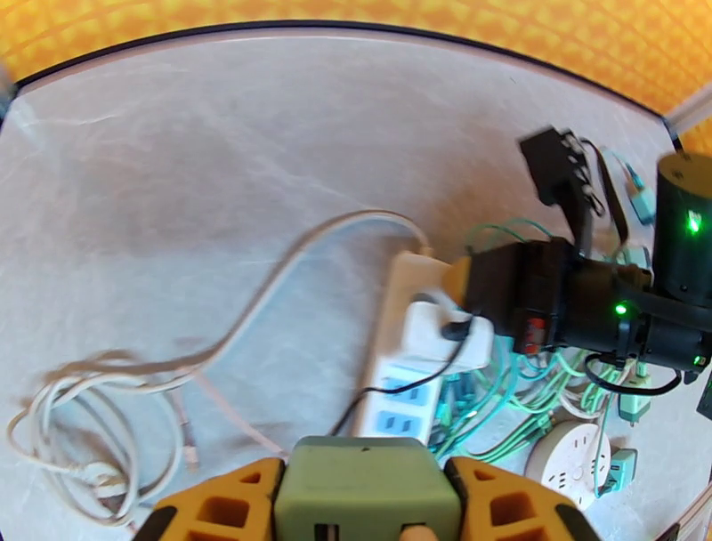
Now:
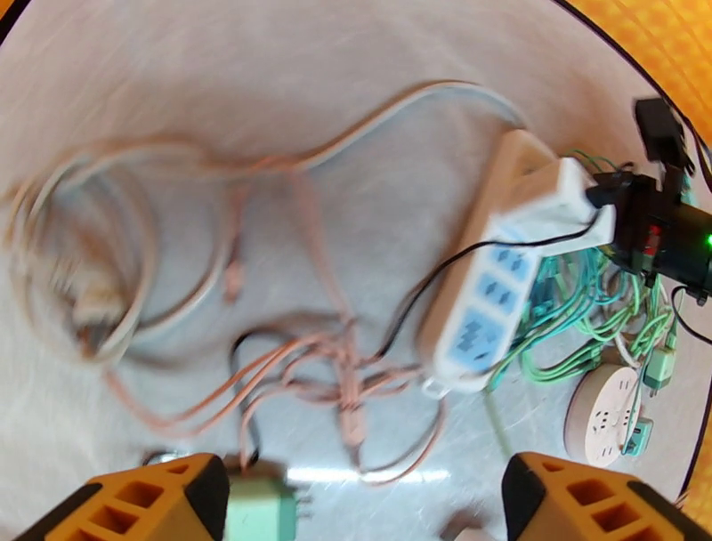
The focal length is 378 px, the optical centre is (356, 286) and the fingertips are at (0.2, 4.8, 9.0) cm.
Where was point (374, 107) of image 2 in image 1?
[261, 281]
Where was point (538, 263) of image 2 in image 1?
[439, 382]
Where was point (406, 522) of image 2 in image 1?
out of view
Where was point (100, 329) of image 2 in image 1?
[115, 498]
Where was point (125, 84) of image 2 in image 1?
[71, 310]
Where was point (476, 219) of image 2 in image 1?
[373, 358]
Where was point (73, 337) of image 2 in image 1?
[100, 505]
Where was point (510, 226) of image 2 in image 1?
[397, 364]
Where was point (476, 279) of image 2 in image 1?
[374, 419]
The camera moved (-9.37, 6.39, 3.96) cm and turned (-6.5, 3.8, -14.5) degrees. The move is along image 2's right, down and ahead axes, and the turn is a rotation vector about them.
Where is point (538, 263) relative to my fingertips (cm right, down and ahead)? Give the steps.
In image 1: (439, 382)
Lens distortion: too large to triangulate
Depth ≈ 23.2 cm
Right of the camera ≈ 12.3 cm
Down from the camera ≈ -1.5 cm
From the fingertips = (right, down, depth) - fingertips = (12.3, -1.5, 23.2) - (0.2, 4.8, 9.0) = (12.1, -6.3, 14.2) cm
Between the fingers? no
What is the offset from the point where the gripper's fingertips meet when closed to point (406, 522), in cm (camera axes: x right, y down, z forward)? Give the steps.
In image 1: out of view, so can't triangulate
Depth ≈ 22.7 cm
Right of the camera ≈ 3.6 cm
Down from the camera ≈ 16.9 cm
From the fingertips = (right, down, depth) - fingertips = (3.6, 16.9, 22.7) - (0.2, 4.8, 9.0) = (3.4, 12.1, 13.7) cm
Between the fingers? no
